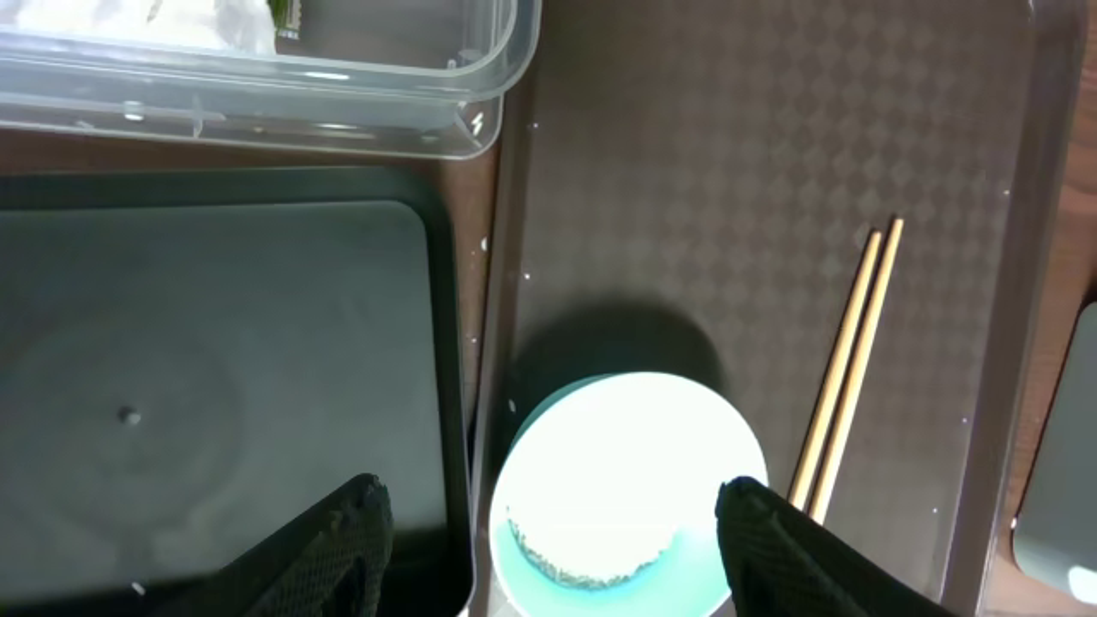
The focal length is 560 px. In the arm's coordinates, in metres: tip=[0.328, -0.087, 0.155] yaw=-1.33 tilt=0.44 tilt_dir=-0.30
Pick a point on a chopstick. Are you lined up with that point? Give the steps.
Chopstick: pixel (851, 388)
Where the gripper would land: (466, 353)
Offset right in the image ≈ 0.203 m
Offset up in the image ≈ -0.023 m
Image right, in the arm's axes = (cos(yaw), sin(yaw)) = (cos(-1.33), sin(-1.33)) = (0.238, -0.971)
Image up, in the arm's axes = (-sin(yaw), cos(yaw)) = (0.971, 0.238)
Move = offset right × image right + offset up × image up = 0.203 × (0.238, -0.971) + (-0.023) × (0.971, 0.238) = (0.026, -0.203) m
Goal = tip + move = (0.328, -0.087) + (0.026, -0.203) = (0.354, -0.290) m
Length of the move = √(0.026² + (-0.203)²) = 0.205 m
Lined up (within 0.02 m)? 0.205 ≥ 0.02, so no
